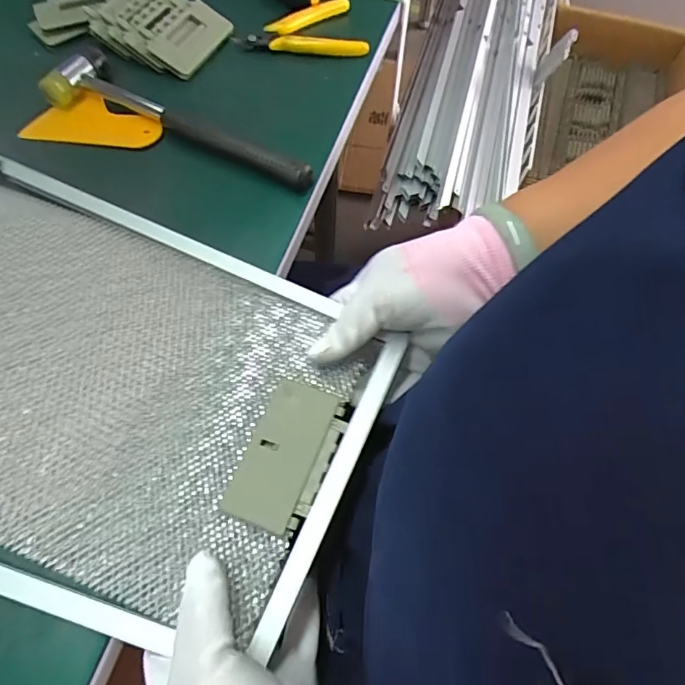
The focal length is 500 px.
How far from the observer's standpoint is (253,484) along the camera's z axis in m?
0.282

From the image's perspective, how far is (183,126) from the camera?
400 mm

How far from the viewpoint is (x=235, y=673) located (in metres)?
0.205

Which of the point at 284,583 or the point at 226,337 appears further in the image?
the point at 226,337

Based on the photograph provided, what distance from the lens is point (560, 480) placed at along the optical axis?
0.535ft

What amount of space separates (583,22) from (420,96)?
1.532 feet

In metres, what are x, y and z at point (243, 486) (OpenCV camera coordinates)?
(-0.056, 0.081, 0.282)

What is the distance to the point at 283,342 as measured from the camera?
325 mm

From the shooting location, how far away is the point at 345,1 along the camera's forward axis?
0.491 metres

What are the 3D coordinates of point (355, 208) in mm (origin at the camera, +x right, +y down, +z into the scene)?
(36, -363, 1353)

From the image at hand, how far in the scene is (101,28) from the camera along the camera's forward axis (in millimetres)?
445

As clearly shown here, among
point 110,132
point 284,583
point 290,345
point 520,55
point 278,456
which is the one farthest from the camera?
point 520,55

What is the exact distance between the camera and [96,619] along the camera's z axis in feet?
0.804

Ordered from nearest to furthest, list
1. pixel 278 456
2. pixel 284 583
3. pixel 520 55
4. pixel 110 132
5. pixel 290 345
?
pixel 284 583, pixel 278 456, pixel 290 345, pixel 110 132, pixel 520 55

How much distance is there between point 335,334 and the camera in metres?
0.302

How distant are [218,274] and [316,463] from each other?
0.146 metres

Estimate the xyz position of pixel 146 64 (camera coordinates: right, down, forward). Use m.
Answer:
(-0.176, -0.249, 0.448)

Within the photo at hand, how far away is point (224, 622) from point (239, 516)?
60mm

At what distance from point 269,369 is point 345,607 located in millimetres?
145

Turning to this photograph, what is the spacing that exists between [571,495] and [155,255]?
302 millimetres

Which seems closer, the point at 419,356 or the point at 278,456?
the point at 278,456

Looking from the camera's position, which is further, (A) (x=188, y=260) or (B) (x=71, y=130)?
(B) (x=71, y=130)

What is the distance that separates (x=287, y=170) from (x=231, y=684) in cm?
32.6
